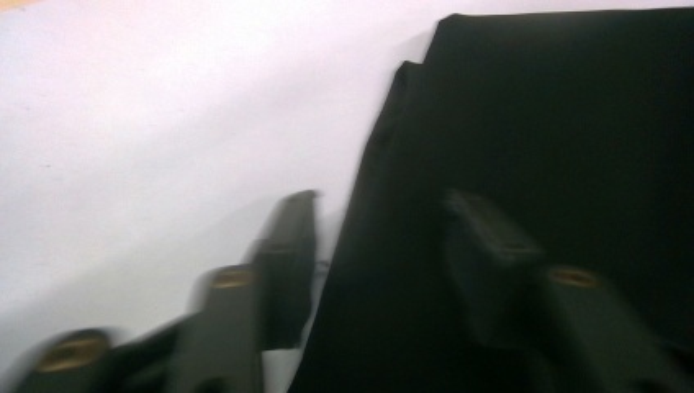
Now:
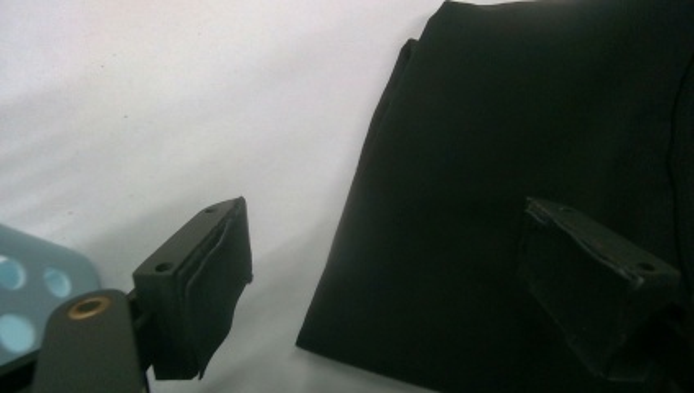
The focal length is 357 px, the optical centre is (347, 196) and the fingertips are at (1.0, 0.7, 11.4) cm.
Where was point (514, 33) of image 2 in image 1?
[520, 46]
